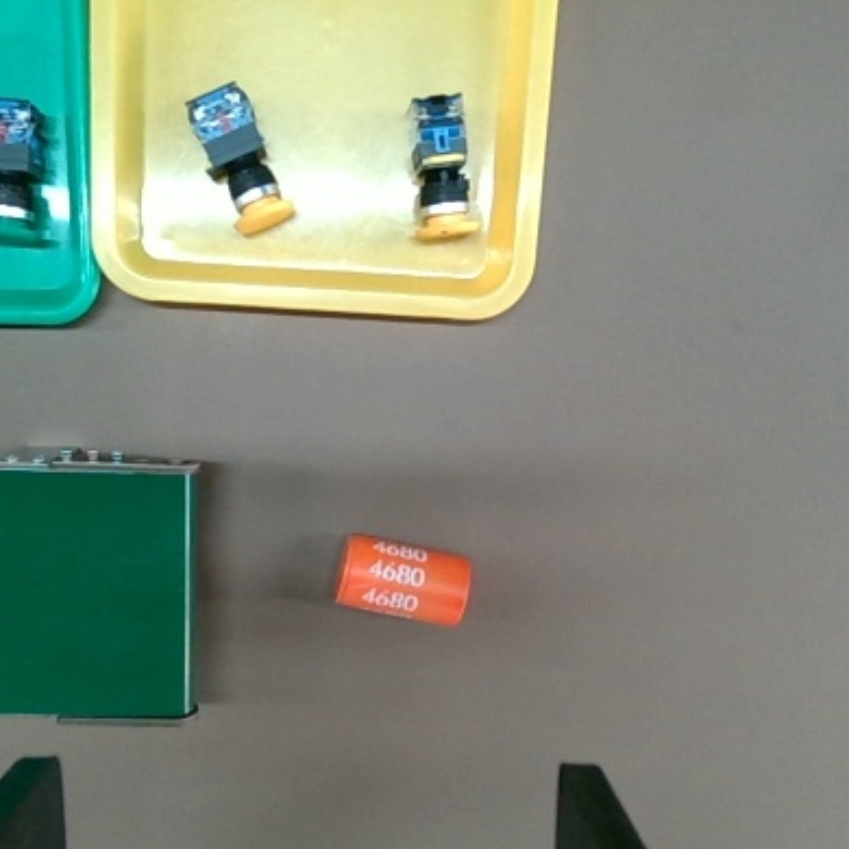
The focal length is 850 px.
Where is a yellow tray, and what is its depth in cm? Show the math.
Pixel: (331, 40)
Endpoints: (94, 136), (545, 136)
Apparent size = 545 − 94 = 451 px
Physical size ≈ 26.4 cm
Distance = focal length × physical size ÷ apparent size = 850 × 26.4 ÷ 451 = 49.8 cm
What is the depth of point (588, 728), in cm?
60.0
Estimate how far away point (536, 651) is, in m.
0.586
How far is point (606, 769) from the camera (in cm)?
60.6
